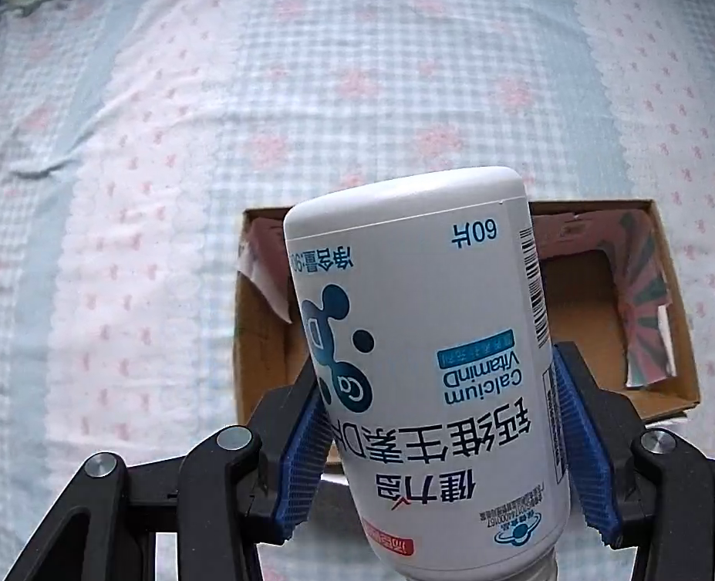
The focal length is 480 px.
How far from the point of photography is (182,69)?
0.495 meters

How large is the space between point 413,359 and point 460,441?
0.018 m

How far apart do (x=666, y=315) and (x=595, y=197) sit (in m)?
0.161

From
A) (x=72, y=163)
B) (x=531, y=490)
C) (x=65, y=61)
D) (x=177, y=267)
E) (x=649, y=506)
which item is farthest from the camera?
(x=65, y=61)

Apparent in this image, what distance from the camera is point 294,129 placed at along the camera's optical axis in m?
0.459

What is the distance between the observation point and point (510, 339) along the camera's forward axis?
0.077 metres

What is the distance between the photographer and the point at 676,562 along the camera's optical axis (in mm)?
46

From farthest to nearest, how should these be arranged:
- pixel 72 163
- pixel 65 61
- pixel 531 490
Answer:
pixel 65 61 → pixel 72 163 → pixel 531 490

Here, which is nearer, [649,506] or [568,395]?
[649,506]

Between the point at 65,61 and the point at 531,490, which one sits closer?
the point at 531,490

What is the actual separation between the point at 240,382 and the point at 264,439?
0.221 meters

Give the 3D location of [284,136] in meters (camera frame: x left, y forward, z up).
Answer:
(0.077, 0.457, 0.152)

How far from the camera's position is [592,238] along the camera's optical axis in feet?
1.206

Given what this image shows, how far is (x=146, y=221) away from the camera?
1.456ft

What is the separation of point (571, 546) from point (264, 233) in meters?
0.358

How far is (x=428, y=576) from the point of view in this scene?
0.087 meters

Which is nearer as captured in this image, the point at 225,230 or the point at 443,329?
the point at 443,329

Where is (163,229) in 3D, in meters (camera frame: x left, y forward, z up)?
(0.194, 0.440, 0.054)

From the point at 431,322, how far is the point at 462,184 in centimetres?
2.3

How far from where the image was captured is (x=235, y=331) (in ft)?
1.004

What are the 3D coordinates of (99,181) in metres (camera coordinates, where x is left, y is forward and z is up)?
(0.292, 0.462, 0.107)

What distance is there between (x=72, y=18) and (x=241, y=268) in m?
0.581

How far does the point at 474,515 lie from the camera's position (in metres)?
0.081
